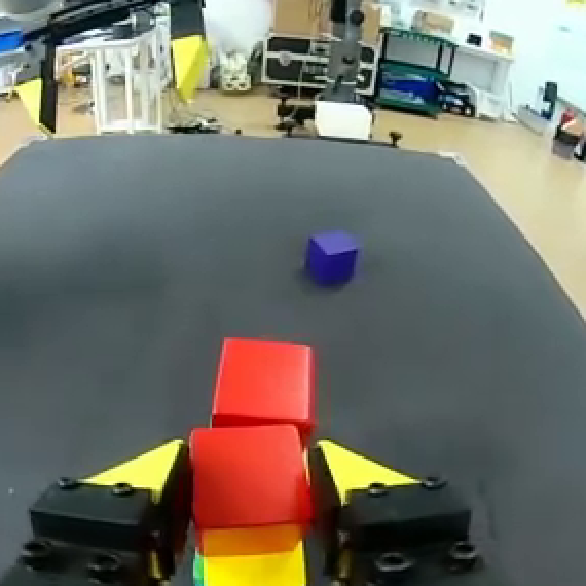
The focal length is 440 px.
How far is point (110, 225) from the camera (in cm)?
40.5
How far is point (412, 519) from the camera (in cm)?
6.7
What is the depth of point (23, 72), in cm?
23.4
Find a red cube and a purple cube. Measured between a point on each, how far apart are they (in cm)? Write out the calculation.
Red cube: at (264, 377), depth ~ 12.9 cm
Purple cube: at (332, 251), depth ~ 34.2 cm
Difference across the image ~ 7.7 cm
Depth difference = 34.2 - 12.9 = 21.3 cm
Total distance = sqrt(difference across the image**2 + depth difference**2) = sqrt(7.7**2 + 21.3**2) = 22.6 cm
